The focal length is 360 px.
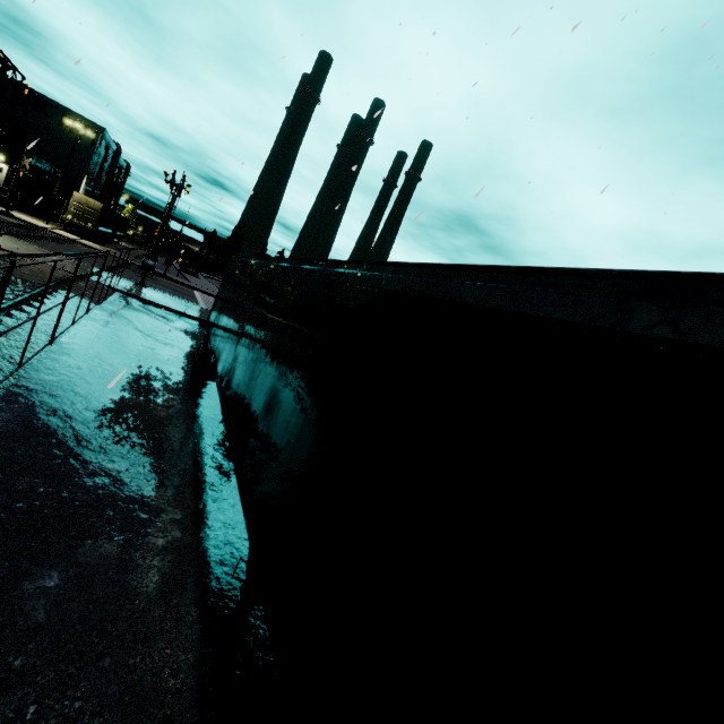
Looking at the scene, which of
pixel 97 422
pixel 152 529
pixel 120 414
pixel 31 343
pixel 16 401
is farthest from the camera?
pixel 31 343

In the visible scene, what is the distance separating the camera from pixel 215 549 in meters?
4.84

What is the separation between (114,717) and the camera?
2766mm

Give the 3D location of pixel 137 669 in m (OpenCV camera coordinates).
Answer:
(-1.94, 2.66, 3.13)

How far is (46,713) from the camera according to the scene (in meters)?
2.63

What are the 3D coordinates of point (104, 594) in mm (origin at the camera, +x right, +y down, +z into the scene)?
(-2585, 2335, 3637)

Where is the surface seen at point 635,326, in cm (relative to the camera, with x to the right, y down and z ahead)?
(94, -12, 124)

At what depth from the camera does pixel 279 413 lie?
390 cm

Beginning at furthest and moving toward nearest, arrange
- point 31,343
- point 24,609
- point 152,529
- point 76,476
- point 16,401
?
point 31,343 > point 16,401 > point 76,476 > point 152,529 > point 24,609

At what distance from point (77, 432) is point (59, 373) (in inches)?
79.3

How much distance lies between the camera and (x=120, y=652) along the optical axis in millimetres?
3205

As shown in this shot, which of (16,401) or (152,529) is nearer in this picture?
(152,529)

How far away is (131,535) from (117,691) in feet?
6.06

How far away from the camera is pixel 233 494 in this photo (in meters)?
6.20

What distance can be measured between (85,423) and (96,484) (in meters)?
1.53

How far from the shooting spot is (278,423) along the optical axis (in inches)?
151

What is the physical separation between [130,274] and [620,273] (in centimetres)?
3283

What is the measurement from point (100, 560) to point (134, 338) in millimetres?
9848

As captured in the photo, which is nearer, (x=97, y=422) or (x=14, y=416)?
(x=14, y=416)

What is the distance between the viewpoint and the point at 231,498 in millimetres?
6074

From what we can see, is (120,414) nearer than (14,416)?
No

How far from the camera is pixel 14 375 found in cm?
622

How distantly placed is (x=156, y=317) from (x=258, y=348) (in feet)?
44.8
